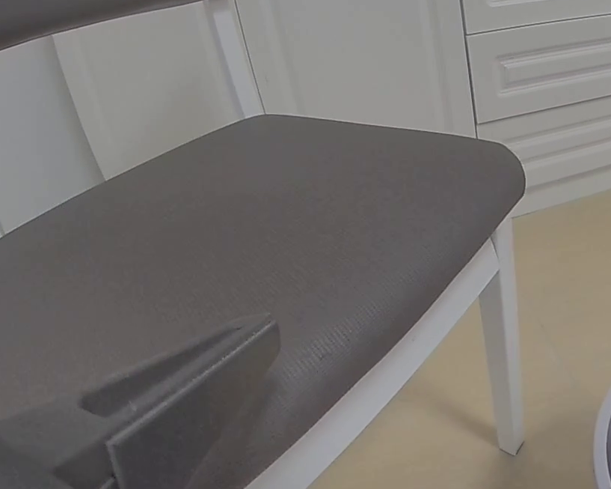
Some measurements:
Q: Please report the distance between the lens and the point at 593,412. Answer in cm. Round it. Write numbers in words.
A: Forty-four centimetres.
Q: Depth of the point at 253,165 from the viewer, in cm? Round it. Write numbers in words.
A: Thirty-three centimetres.
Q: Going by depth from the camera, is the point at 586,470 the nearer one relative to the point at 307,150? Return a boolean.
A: False
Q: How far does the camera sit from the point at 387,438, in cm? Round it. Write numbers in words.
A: Fifty-five centimetres.
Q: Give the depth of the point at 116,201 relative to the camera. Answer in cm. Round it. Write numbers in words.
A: Thirty-five centimetres.
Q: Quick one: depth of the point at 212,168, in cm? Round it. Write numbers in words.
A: Thirty-five centimetres.
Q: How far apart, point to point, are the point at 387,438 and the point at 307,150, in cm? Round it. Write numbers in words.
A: Forty-four centimetres.
